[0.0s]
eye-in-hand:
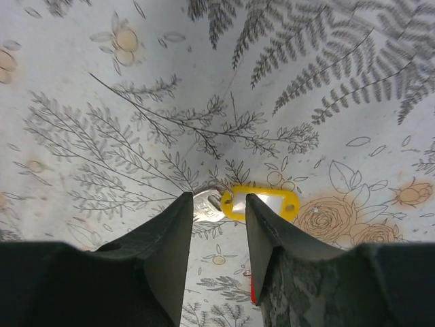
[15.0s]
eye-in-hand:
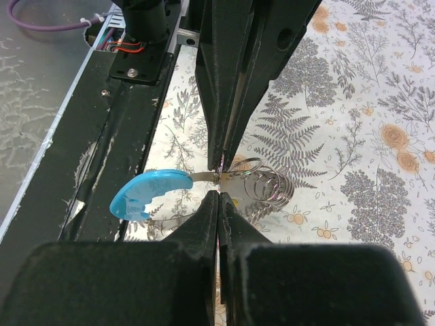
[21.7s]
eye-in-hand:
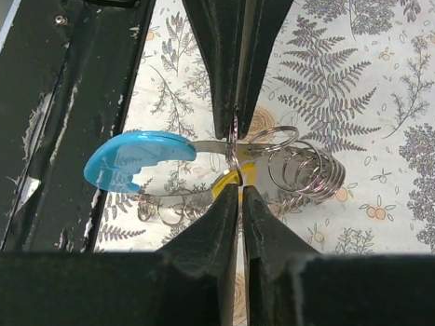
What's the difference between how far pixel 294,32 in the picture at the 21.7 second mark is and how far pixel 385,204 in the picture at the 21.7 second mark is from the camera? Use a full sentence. The camera's distance to pixel 294,32 in the picture at the 21.7 second mark is greater than its distance to pixel 385,204 in the picture at the 21.7 second mark by 0.056 m.
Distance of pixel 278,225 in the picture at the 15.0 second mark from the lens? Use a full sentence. Measured from the camera, pixel 278,225 in the picture at the 15.0 second mark is 0.310 m away.
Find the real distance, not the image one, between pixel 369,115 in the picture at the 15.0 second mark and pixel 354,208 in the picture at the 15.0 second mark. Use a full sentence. A straight line from pixel 369,115 in the picture at the 15.0 second mark to pixel 354,208 in the picture at the 15.0 second mark would be 0.153 m long.
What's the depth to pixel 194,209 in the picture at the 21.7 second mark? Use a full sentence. The range from the camera to pixel 194,209 in the picture at the 21.7 second mark is 0.302 m.
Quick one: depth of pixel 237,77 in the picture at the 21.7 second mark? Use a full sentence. Pixel 237,77 in the picture at the 21.7 second mark lies at roughly 0.137 m from the camera.
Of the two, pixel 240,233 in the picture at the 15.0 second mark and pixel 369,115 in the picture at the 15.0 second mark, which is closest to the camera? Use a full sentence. Between pixel 240,233 in the picture at the 15.0 second mark and pixel 369,115 in the picture at the 15.0 second mark, the one that comes first in depth is pixel 240,233 in the picture at the 15.0 second mark.
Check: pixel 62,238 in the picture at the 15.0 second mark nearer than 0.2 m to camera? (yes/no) no
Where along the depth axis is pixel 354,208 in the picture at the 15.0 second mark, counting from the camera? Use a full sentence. The range from the camera to pixel 354,208 in the picture at the 15.0 second mark is 0.325 m.
